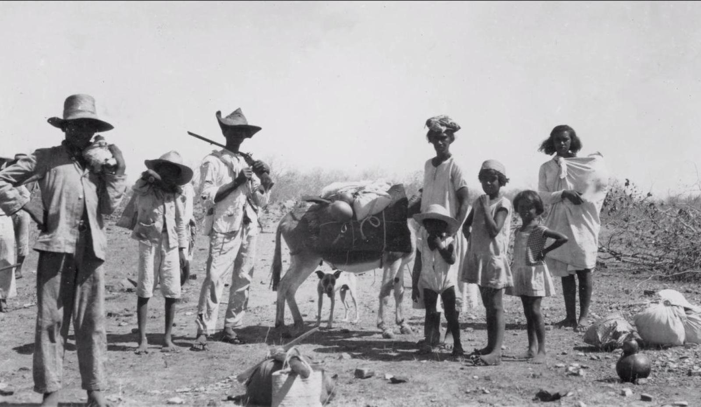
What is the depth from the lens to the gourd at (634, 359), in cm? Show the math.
Edge pixels: (633, 338), (633, 382)
Real span across the view ≈ 35.3 cm
Span in pixels = 382 − 338 = 44 px
Focal length ≈ 630 px
Depth = focal length × real span / span in pixels = 630 × 35.3 / 44 = 505.4 cm
